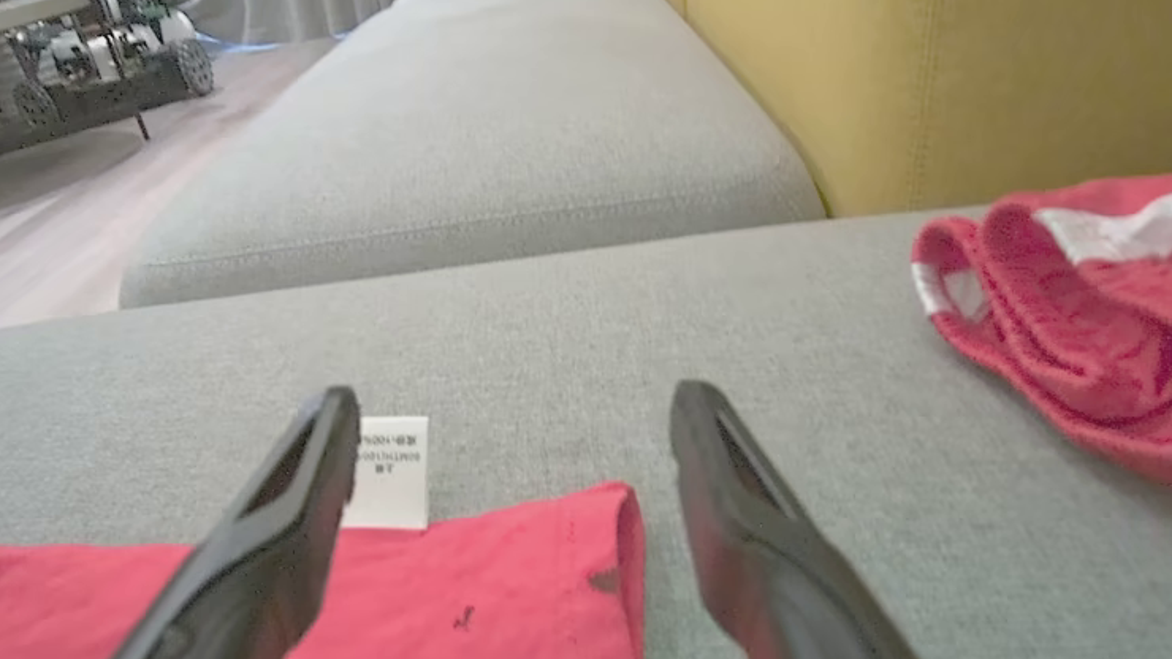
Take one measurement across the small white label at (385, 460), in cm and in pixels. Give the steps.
Real size ~ 3.1 cm
Endpoints: (384, 527), (386, 416)
Size in pixels = sqrt((386 - 384)**2 + (527 - 416)**2) = 111 px
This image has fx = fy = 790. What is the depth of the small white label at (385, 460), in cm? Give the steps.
Distance = focal length * real size / size in pixels = 790 * 3.1 / 111 = 22.1 cm
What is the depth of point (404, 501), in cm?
22.4
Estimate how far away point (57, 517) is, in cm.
26.2
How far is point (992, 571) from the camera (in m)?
0.184
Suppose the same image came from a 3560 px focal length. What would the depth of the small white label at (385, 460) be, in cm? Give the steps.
Distance = focal length * real size / size in pixels = 3560 * 3.1 / 111 = 99.4 cm
